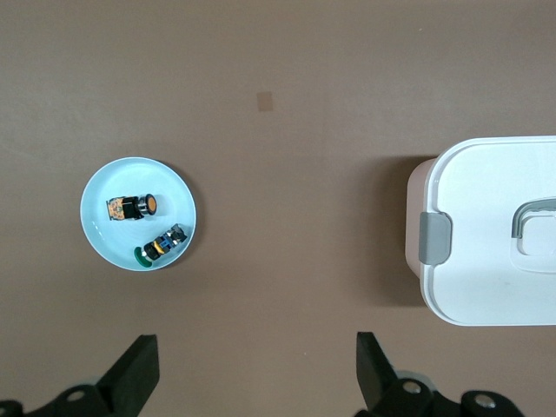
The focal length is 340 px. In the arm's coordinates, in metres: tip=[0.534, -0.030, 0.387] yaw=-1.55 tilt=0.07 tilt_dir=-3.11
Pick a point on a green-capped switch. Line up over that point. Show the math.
Green-capped switch: pixel (160, 246)
Spot straight below the gripper: (274, 212)
Gap right in the picture ~ -0.178 m
Gap up in the picture ~ -0.043 m
Picture right, in the arm's axes = (cos(yaw), sin(yaw)) = (cos(-1.55), sin(-1.55)) = (0.021, -1.000)
Picture up, in the arm's axes = (-sin(yaw), cos(yaw)) = (1.000, 0.021)
Move = gap right * picture right + gap up * picture up = -0.178 * (0.021, -1.000) + (-0.043) * (1.000, 0.021) = (-0.047, 0.177) m
Target = tip + move = (0.534, -0.030) + (-0.047, 0.177) = (0.487, 0.147) m
Length of the move = sqrt((-0.047)**2 + 0.177**2) = 0.183 m
Lined up before moving (within 0.02 m)? 0.183 >= 0.02, so no
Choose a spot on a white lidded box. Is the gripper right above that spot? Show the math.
White lidded box: pixel (495, 226)
Spot straight below the gripper: (274, 212)
Gap right in the picture ~ 0.273 m
Gap up in the picture ~ 0.000 m
Picture right, in the arm's axes = (cos(yaw), sin(yaw)) = (cos(-1.55), sin(-1.55)) = (0.021, -1.000)
Picture up, in the arm's axes = (-sin(yaw), cos(yaw)) = (1.000, 0.021)
Move = gap right * picture right + gap up * picture up = 0.273 * (0.021, -1.000) + 0.000 * (1.000, 0.021) = (0.006, -0.273) m
Target = tip + move = (0.534, -0.030) + (0.006, -0.273) = (0.540, -0.303) m
Length of the move = sqrt(0.006**2 + (-0.273)**2) = 0.273 m
Lined up (within 0.02 m)? 0.273 >= 0.02, so no
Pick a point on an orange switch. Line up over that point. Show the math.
Orange switch: pixel (129, 207)
Spot straight below the gripper: (274, 212)
Gap right in the picture ~ -0.223 m
Gap up in the picture ~ 0.019 m
Picture right, in the arm's axes = (cos(yaw), sin(yaw)) = (cos(-1.55), sin(-1.55)) = (0.021, -1.000)
Picture up, in the arm's axes = (-sin(yaw), cos(yaw)) = (1.000, 0.021)
Move = gap right * picture right + gap up * picture up = -0.223 * (0.021, -1.000) + 0.019 * (1.000, 0.021) = (0.014, 0.223) m
Target = tip + move = (0.534, -0.030) + (0.014, 0.223) = (0.548, 0.193) m
Length of the move = sqrt(0.014**2 + 0.223**2) = 0.223 m
Lined up before moving (within 0.02 m)? 0.223 >= 0.02, so no
